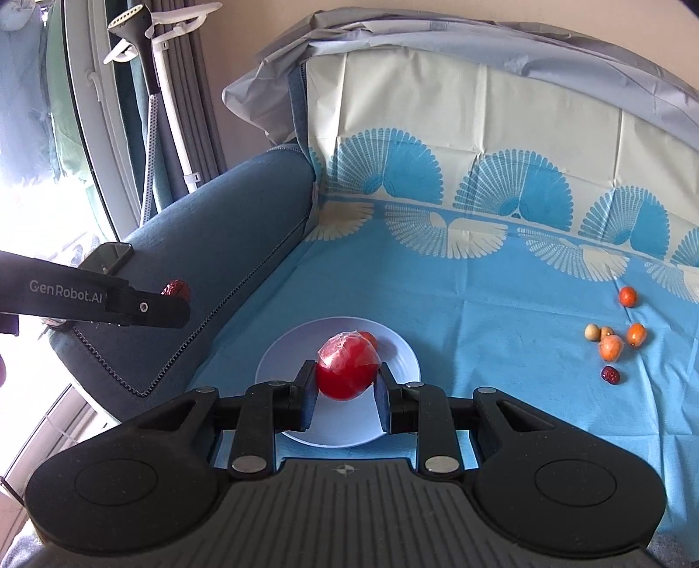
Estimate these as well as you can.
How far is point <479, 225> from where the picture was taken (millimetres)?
637 millimeters.
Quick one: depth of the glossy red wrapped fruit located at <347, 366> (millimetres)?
127 millimeters.
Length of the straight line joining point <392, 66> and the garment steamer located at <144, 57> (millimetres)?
593 millimeters.
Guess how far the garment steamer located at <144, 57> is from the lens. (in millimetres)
520 millimeters.
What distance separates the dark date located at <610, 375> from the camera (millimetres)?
322 millimeters.
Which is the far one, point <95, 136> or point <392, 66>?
Point <95, 136>.
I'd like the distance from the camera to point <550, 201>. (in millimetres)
573 millimeters.
